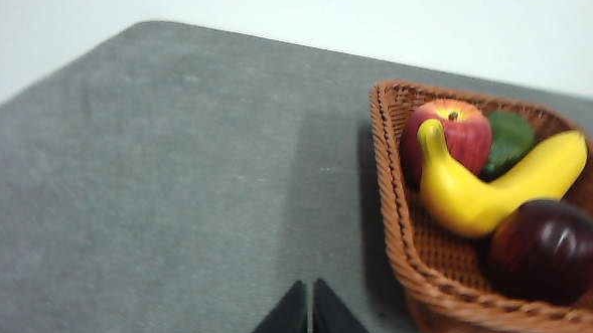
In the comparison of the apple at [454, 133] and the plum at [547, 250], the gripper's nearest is the plum.
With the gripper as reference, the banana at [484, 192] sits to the right.
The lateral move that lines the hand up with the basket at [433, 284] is 5.7 cm right.
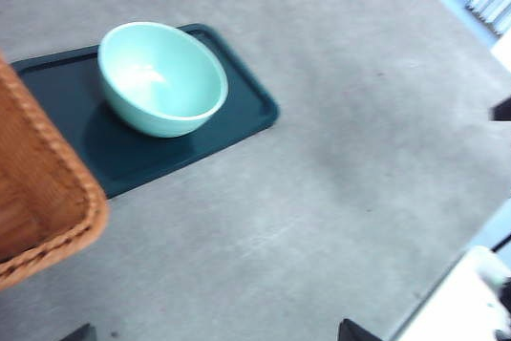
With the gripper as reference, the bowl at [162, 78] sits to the left.
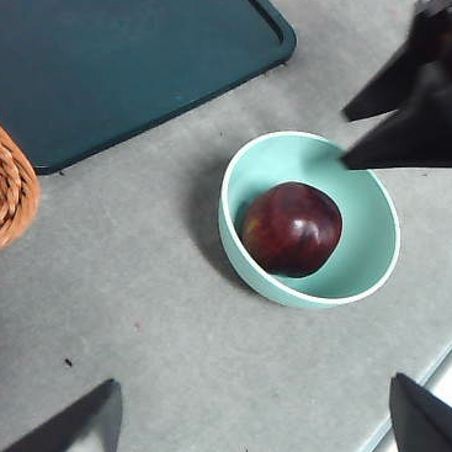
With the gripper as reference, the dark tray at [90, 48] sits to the left.
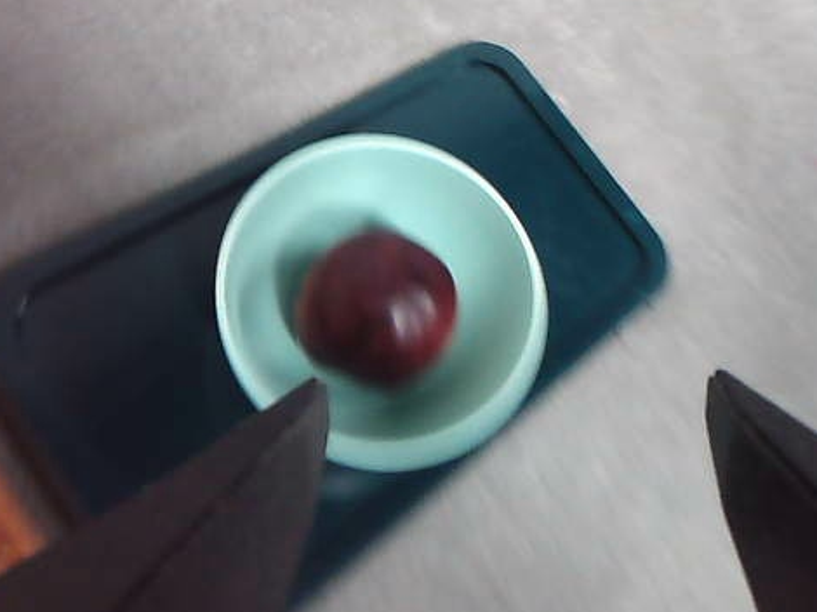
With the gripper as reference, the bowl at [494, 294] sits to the left.
